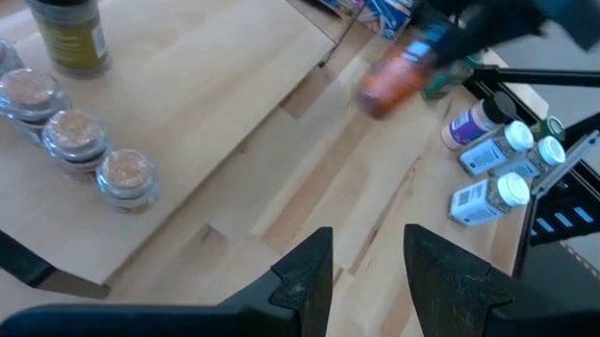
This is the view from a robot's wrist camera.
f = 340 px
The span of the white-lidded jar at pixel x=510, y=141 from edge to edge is 43 millimetres.
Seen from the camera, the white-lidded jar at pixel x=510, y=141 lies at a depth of 488 millimetres.
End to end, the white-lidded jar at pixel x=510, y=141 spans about 111 millimetres.
